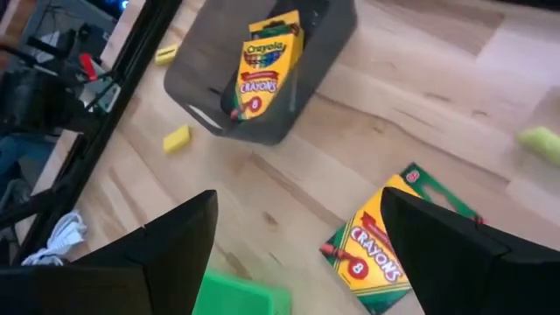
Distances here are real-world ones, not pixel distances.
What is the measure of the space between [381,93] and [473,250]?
8.84 inches

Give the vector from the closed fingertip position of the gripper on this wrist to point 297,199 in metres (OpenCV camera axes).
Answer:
(0.010, 0.027, 0.182)

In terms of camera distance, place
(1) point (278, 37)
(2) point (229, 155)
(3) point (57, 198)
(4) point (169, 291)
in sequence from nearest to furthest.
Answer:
(4) point (169, 291) < (1) point (278, 37) < (2) point (229, 155) < (3) point (57, 198)

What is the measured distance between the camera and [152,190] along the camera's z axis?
41.9 cm

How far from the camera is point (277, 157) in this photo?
31.5cm

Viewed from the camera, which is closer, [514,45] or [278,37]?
[514,45]

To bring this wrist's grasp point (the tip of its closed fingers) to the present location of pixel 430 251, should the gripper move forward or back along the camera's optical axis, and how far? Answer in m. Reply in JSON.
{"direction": "back", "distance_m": 0.030}

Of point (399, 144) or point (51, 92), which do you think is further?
point (51, 92)

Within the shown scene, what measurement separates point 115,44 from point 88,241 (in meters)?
0.36

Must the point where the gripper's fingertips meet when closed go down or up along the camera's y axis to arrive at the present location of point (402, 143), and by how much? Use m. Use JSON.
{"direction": "up", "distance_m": 0.029}

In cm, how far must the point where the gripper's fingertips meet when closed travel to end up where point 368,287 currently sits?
16.2

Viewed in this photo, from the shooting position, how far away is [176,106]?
0.42 meters

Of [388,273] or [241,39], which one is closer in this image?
[388,273]

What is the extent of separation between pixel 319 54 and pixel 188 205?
0.23 m

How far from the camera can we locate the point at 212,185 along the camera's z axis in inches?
14.07

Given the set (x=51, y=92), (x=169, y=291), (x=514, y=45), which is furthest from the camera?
(x=51, y=92)

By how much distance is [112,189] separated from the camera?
0.48m

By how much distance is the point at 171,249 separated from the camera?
0.07m

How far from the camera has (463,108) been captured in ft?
0.74

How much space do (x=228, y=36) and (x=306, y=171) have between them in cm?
19.6

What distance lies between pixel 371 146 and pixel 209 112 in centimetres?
19.7

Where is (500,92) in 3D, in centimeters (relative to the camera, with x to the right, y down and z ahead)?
(17.1, -4.8, 21.5)

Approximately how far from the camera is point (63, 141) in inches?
22.48

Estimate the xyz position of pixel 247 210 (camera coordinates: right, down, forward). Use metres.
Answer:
(-0.035, 0.063, 0.322)

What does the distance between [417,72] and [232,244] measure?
0.26 metres

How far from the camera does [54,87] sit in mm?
423

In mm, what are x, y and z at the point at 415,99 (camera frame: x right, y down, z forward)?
(121, -49, 249)
